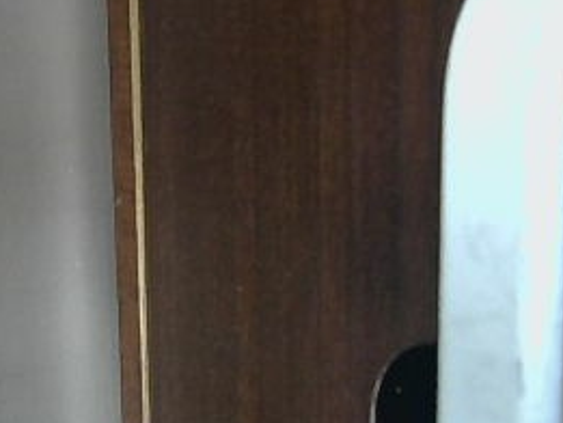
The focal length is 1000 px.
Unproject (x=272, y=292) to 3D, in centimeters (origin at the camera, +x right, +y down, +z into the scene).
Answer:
(-0.2, 1.7, 21.3)

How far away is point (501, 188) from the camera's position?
0.117 m

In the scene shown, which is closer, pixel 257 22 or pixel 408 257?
pixel 408 257

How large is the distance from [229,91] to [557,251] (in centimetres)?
11.1

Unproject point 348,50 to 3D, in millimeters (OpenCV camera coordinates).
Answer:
(12, -30, 187)

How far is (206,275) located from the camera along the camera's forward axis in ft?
0.762

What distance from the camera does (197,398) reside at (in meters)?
0.242

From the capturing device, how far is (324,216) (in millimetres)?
198

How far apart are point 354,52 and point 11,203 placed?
103mm

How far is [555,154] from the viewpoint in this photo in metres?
0.116

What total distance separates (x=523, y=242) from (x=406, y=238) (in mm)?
65

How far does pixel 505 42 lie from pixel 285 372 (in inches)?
4.48

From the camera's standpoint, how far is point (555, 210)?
0.385ft

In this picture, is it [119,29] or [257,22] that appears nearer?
[257,22]

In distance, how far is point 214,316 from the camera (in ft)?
0.761

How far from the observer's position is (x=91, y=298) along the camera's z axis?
0.262m

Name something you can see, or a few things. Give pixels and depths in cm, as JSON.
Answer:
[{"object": "white handle", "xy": [505, 305], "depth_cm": 11.9}]
